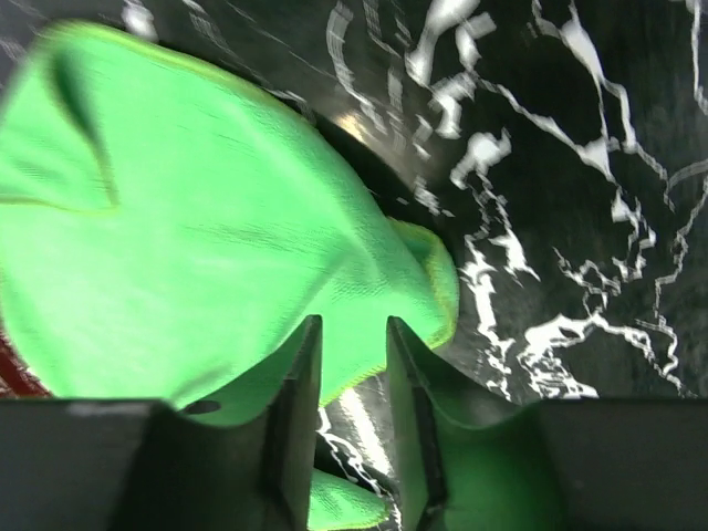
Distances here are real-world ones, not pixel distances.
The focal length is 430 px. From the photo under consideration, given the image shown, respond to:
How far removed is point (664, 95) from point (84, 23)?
0.207 meters

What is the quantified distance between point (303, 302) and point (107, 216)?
0.113 metres

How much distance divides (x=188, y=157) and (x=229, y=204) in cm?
2.5

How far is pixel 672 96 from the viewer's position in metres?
0.119

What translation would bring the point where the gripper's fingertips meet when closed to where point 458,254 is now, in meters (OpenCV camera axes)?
(0.040, -0.025, 0.018)

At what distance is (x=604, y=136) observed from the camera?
13.0 cm

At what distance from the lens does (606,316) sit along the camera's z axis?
0.521ft

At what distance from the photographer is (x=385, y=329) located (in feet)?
0.589

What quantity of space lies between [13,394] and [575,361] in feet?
1.535

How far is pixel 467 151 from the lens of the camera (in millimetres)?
146

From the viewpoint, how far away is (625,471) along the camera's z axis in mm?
31

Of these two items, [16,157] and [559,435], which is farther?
[16,157]

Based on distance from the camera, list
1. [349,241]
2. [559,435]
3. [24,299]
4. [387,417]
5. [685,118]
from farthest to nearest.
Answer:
[24,299]
[387,417]
[349,241]
[685,118]
[559,435]

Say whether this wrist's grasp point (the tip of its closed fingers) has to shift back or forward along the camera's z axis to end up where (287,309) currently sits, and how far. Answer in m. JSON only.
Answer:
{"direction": "forward", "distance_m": 0.055}

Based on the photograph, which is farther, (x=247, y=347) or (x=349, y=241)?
(x=247, y=347)

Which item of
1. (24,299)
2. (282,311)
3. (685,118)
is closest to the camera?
(685,118)

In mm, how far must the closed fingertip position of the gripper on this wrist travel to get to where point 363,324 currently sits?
34

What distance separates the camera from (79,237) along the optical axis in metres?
0.233

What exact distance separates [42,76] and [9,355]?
28.0 centimetres

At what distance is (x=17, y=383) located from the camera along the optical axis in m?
0.377

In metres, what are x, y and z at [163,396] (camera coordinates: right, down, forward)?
(-0.131, 0.085, 0.288)

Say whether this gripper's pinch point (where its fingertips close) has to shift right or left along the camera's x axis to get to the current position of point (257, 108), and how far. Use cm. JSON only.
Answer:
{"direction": "left", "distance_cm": 3.4}

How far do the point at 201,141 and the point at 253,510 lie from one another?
150 mm

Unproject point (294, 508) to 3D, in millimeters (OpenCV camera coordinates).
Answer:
(-13, 50, 90)

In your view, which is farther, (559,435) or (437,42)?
(437,42)

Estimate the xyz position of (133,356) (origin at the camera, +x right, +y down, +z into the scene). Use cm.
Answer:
(-14.5, 5.6, 27.7)

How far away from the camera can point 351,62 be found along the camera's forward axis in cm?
14.4
